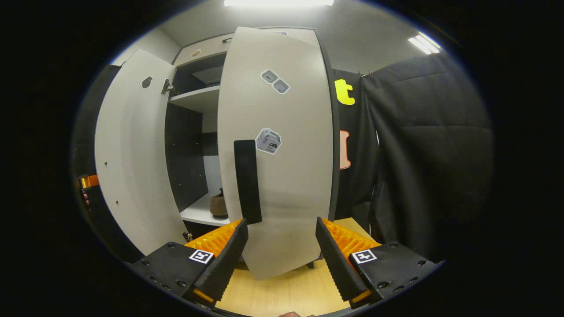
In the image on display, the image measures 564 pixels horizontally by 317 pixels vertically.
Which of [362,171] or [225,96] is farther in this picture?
[362,171]

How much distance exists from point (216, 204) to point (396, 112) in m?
1.104

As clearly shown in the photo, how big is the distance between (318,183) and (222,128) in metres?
0.240

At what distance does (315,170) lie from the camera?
0.302 m

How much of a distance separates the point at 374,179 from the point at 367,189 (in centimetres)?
10.1

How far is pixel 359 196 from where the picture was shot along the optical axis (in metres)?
0.942

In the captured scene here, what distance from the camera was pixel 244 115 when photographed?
0.801 feet

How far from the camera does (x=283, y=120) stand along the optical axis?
0.267 metres

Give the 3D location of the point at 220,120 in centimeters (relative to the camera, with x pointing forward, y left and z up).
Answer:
(23.3, 11.5, 8.6)

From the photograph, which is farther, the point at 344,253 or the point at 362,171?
the point at 362,171

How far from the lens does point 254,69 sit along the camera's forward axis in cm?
23.2

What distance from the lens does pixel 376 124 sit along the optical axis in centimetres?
86.0

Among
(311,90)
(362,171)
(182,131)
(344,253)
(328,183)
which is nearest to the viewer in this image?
(344,253)

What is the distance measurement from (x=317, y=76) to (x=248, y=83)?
16.5cm

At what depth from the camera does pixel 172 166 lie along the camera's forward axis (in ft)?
1.197

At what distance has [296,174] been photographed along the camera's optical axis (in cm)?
29.1

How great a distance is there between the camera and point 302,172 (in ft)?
0.963

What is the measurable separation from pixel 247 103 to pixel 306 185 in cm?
22.9

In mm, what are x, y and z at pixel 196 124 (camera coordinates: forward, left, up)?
(527, 384, 187)

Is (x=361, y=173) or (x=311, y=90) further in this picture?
(x=361, y=173)

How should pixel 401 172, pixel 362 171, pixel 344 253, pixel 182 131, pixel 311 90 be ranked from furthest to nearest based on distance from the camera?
pixel 362 171, pixel 401 172, pixel 182 131, pixel 311 90, pixel 344 253

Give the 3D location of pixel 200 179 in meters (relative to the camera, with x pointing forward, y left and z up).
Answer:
(0.564, 0.374, -0.093)

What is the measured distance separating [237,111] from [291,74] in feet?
0.502
